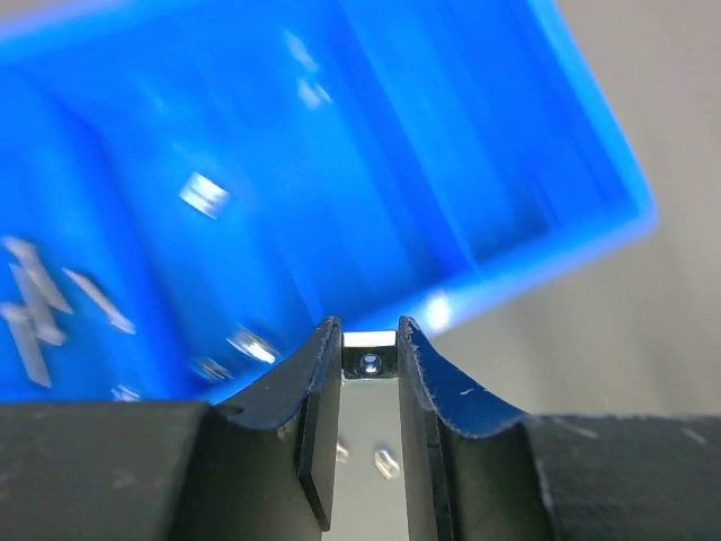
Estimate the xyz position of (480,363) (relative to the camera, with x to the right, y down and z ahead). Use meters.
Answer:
(0.073, 0.059, 0.280)

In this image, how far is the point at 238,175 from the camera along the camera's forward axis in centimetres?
27.6

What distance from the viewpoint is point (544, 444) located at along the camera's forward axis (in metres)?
0.032

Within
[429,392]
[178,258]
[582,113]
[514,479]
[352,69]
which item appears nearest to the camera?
[514,479]

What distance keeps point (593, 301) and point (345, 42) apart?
0.769 ft

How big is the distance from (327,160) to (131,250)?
13.2 cm

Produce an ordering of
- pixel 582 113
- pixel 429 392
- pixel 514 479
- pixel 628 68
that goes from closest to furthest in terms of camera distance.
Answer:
1. pixel 514 479
2. pixel 429 392
3. pixel 582 113
4. pixel 628 68

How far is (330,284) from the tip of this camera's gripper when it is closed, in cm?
12.6

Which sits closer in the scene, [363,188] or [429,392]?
[429,392]

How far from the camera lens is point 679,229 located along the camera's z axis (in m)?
0.306

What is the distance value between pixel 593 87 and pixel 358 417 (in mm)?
223

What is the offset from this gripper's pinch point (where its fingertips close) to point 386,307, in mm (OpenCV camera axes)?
(12, 3, 125)

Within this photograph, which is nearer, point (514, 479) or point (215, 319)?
point (514, 479)

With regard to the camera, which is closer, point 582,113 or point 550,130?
point 582,113

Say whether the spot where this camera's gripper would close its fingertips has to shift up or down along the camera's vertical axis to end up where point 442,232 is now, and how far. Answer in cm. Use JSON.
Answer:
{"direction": "up", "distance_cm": 4.4}

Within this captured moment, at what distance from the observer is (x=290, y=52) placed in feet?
0.909

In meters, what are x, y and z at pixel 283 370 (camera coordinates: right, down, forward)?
(-0.018, 0.022, 0.097)

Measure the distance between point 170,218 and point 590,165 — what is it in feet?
0.796

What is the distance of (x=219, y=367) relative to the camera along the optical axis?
0.854 feet

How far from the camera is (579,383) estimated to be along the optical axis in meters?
0.285

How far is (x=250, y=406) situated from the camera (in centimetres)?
7.5

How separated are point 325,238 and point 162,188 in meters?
0.105

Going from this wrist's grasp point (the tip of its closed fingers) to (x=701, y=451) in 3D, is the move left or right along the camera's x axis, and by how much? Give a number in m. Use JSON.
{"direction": "right", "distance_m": 0.023}

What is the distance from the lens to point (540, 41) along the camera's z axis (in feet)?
0.747

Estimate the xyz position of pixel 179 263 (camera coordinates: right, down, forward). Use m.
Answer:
(-0.113, -0.005, 0.266)

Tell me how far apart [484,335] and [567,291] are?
0.212ft

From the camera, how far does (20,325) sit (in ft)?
0.814
